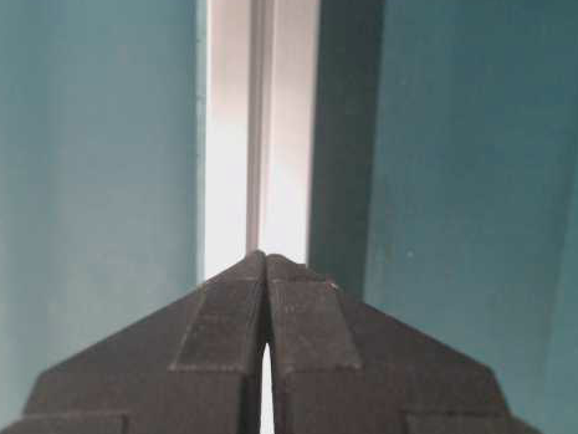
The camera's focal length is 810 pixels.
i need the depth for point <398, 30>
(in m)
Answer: About 0.258 metres.
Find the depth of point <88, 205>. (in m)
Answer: About 0.276 metres.
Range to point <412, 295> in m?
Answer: About 0.285 metres.
